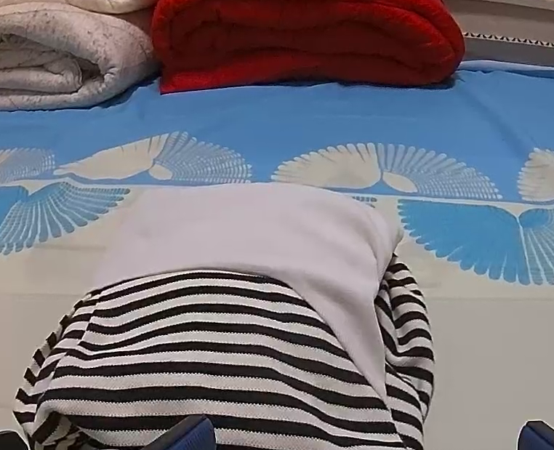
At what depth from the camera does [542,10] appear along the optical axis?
1.31 metres

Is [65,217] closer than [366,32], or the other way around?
[65,217]

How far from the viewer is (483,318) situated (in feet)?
1.40

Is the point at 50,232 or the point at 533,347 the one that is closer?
the point at 533,347

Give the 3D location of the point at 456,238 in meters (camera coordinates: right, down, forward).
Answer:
(0.184, 0.012, 0.539)

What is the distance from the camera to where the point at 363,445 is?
11.24 inches

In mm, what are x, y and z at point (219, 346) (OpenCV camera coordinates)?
(-34, 69, 311)

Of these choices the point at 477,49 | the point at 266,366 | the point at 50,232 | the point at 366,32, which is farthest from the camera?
the point at 477,49

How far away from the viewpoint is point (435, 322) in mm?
423

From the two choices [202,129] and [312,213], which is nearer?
[312,213]

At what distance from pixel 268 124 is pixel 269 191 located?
0.40 meters

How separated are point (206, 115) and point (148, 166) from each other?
197mm

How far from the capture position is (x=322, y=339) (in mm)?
332

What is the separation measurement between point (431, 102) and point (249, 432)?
0.76 meters

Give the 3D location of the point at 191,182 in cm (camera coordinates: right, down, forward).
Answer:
(-10.7, -5.4, 67.5)

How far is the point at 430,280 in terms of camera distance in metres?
0.48

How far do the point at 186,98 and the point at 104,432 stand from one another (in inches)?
31.01

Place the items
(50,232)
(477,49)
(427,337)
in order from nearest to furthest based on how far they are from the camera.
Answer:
1. (427,337)
2. (50,232)
3. (477,49)

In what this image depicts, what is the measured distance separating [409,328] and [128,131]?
632 millimetres

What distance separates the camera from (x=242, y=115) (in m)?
0.88

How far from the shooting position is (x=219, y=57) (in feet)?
3.29

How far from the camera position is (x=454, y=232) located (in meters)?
0.55

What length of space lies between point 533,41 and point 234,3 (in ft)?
2.96
